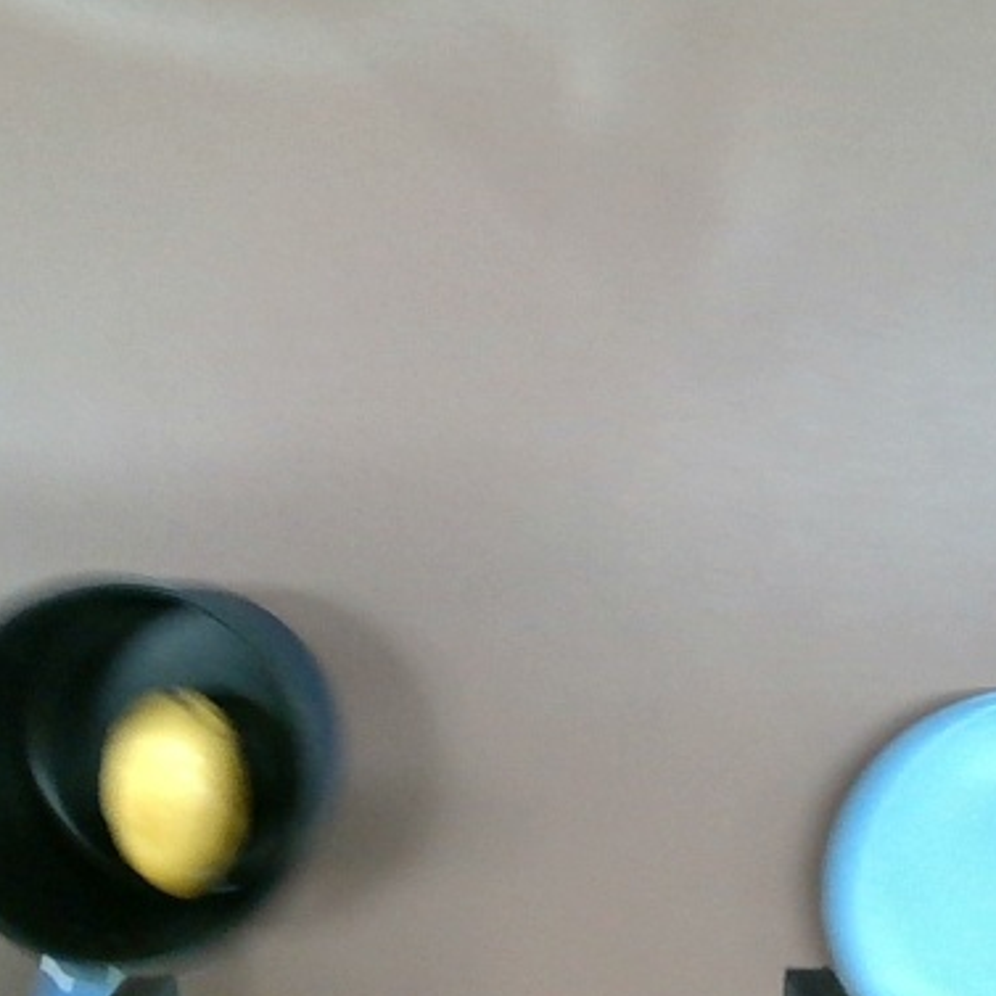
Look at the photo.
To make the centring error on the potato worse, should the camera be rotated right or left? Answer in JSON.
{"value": "right"}

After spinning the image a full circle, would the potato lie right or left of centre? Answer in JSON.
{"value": "left"}

